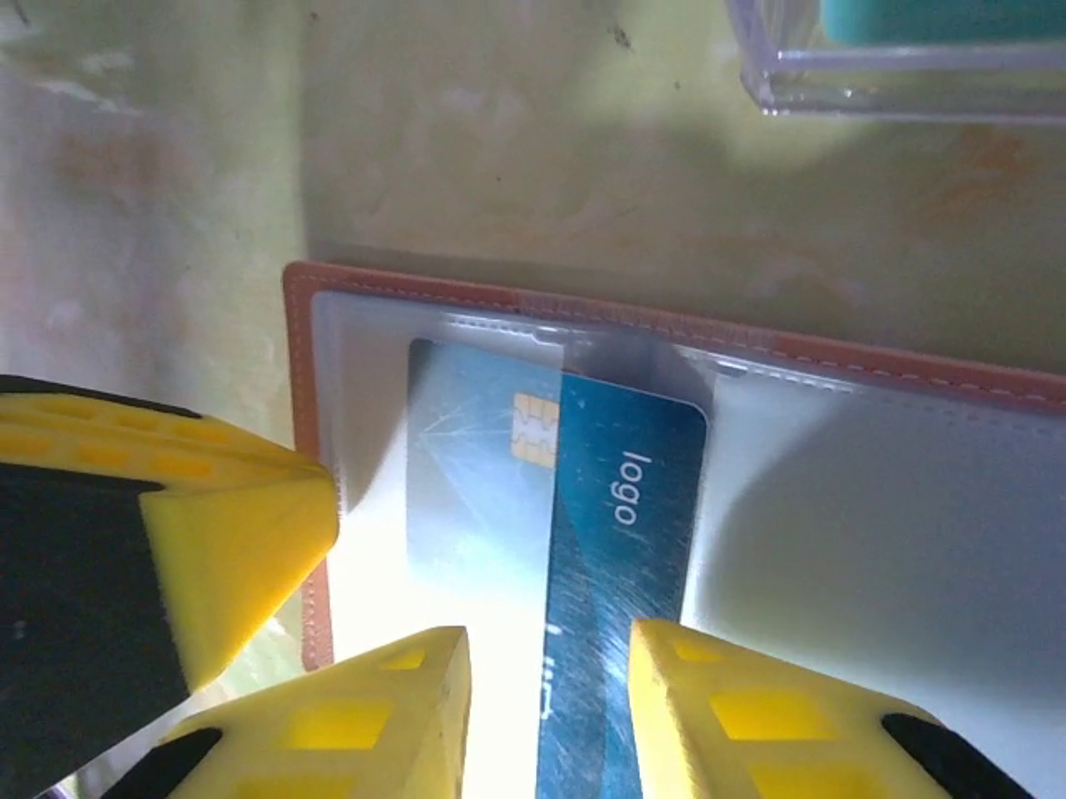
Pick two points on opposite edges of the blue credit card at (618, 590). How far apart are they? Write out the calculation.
Physical size ≈ 2.2 cm
Opposite edges: (549, 586), (681, 595)
Size in the image = √((681 - 549)² + (595 - 586)²) = 132 px
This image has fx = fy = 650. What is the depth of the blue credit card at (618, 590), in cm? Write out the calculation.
Distance from the camera = focal length · physical size / size in the image = 650 · 2.2 / 132 = 10.8 cm
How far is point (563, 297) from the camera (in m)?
0.107
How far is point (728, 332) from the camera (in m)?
0.093
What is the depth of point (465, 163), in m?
0.112
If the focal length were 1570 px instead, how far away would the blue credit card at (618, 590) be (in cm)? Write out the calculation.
Distance from the camera = focal length · physical size / size in the image = 1570 · 2.2 / 132 = 26.2 cm
